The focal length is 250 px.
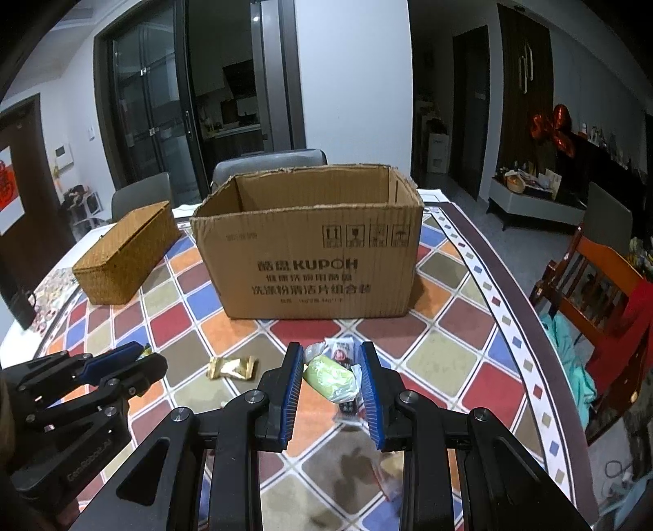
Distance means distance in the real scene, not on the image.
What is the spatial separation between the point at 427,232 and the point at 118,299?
60.9 cm

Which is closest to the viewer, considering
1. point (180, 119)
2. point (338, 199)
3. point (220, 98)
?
point (338, 199)

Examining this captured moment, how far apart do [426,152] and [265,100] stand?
2.541 m

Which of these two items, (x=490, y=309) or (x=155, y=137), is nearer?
(x=490, y=309)

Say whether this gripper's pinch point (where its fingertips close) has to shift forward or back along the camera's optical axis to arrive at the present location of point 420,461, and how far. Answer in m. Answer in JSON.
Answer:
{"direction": "back", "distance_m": 0.082}

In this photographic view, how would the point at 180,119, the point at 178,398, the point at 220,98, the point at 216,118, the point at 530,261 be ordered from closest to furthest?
the point at 178,398 < the point at 180,119 < the point at 530,261 < the point at 220,98 < the point at 216,118

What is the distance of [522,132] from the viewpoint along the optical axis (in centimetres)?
152.8

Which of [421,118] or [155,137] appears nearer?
[155,137]

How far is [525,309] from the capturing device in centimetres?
28.9

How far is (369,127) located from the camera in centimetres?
116.4

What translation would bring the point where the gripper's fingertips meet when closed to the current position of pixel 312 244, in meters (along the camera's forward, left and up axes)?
(0.106, 0.017, 0.071)

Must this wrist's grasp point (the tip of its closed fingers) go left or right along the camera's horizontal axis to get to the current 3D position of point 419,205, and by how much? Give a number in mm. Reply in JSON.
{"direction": "right", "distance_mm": 78}

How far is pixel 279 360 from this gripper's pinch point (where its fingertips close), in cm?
16.0

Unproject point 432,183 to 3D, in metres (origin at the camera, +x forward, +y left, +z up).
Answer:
(2.771, -1.263, 1.209)

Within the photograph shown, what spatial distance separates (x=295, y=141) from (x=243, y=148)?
2225 millimetres

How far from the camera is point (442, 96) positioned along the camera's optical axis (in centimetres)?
259.3

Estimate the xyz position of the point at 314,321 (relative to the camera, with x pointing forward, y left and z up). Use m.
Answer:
(0.312, 0.019, -0.050)

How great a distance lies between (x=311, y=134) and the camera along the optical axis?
1.202 m

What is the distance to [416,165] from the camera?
3079 mm

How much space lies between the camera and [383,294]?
0.909 ft

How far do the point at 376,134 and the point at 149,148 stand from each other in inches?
61.92

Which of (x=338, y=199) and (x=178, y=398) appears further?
(x=338, y=199)

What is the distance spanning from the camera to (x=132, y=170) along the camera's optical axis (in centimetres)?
138.2

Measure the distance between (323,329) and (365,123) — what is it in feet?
4.121

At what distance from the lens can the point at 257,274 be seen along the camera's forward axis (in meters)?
0.262

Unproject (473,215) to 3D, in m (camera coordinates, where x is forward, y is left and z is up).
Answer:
(2.104, -1.385, 0.640)

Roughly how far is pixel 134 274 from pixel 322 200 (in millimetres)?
378
